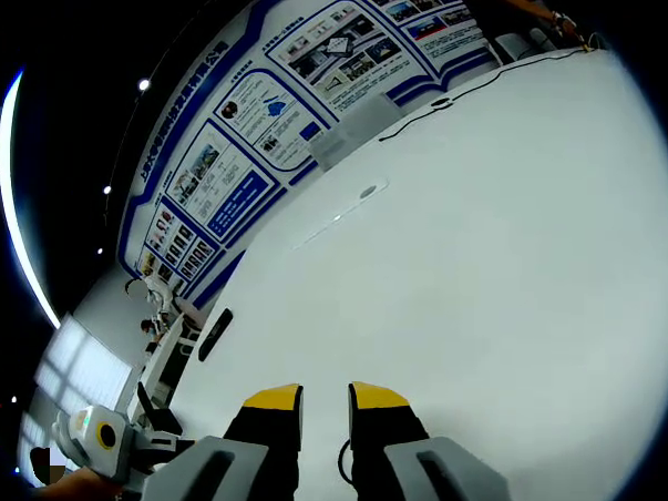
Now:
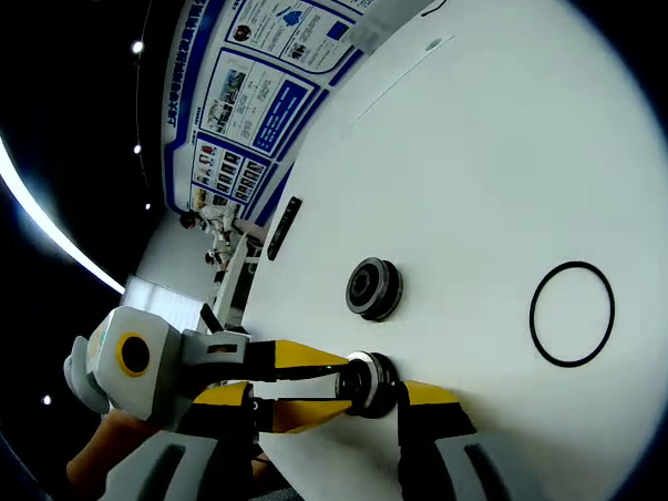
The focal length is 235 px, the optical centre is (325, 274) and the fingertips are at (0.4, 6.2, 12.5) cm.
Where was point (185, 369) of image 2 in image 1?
[136, 451]
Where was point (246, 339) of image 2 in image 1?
[177, 438]
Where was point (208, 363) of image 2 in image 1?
[152, 449]
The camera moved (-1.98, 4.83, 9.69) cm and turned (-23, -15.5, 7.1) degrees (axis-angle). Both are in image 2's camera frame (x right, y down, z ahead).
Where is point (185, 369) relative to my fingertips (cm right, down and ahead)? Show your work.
In image 1: (136, 451)
Lens distortion: too large to triangulate
Estimated depth ≈ 14.0 cm
Right of the camera ≈ -10.3 cm
Down from the camera ≈ 7.0 cm
From the fingertips = (right, down, depth) − fingertips = (-10.3, 7.0, 14.0) − (0.4, 6.2, 12.5) = (-10.7, 0.8, 1.5) cm
Between the fingers? no
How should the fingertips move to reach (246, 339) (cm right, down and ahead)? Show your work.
In image 1: (177, 438)
Lens distortion: too large to triangulate
Estimated depth ≈ 15.5 cm
Right of the camera ≈ -5.6 cm
Down from the camera ≈ 4.6 cm
From the fingertips = (right, down, depth) − fingertips = (-5.6, 4.6, 15.5) − (0.4, 6.2, 12.5) = (-6.0, -1.6, 3.0) cm
Between the fingers? no
